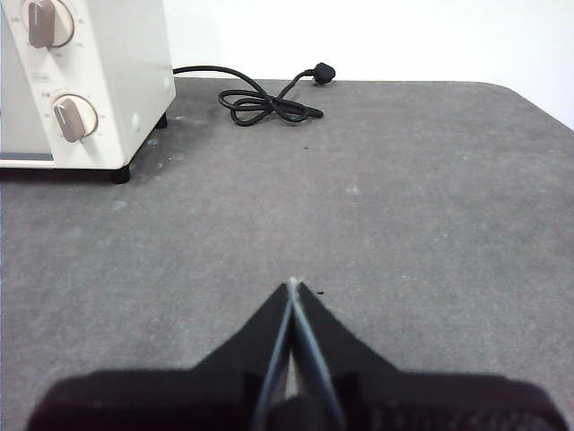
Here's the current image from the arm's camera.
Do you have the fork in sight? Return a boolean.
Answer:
False
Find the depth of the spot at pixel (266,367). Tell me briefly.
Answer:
Roughly 7.9cm.
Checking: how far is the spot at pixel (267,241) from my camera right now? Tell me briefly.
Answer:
34.0cm.
